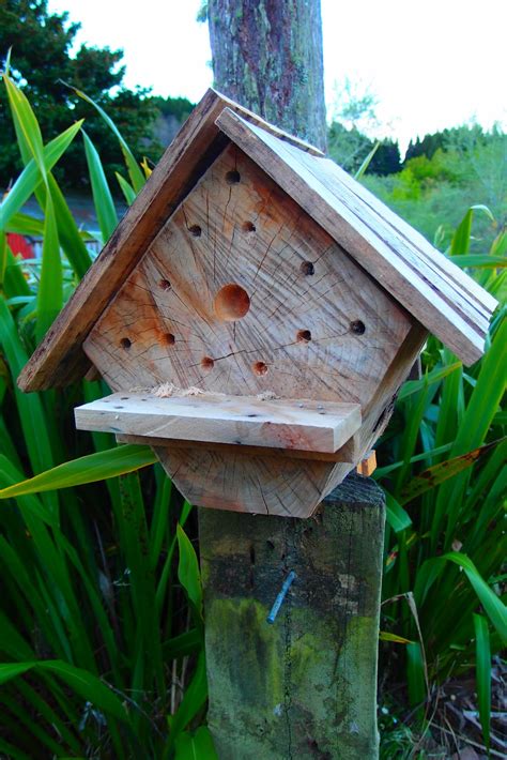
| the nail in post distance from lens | 61.2 cm. |
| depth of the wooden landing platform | 50.7 cm. |
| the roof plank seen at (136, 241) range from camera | 58.3 cm. |
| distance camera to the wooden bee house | 56.7 cm. |
